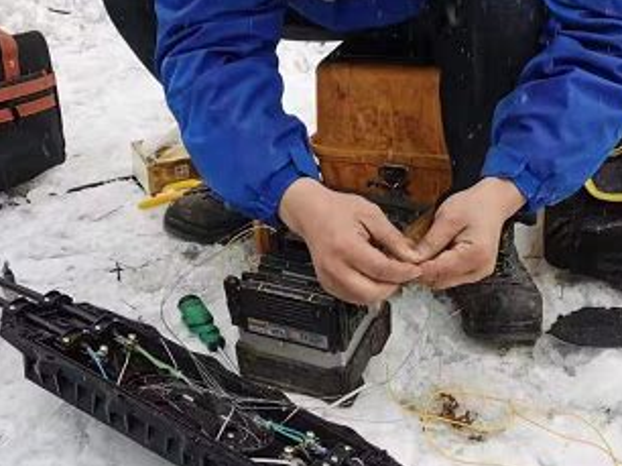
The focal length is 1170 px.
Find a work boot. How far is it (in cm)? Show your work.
Position in the image: (501, 300)
Opposite edges: (496, 344), (509, 224)
Size in the image = √((509 - 496)² + (344 - 224)²) = 121 px
Actual size ≈ 15.4 cm
Distance = focal length × actual size / size in the image = 1170 × 15.4 / 121 = 148.9 cm
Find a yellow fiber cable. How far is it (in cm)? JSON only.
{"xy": [545, 428], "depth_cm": 136.9}
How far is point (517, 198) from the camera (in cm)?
129.8
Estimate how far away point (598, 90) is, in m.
1.30
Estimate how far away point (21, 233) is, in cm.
181.8
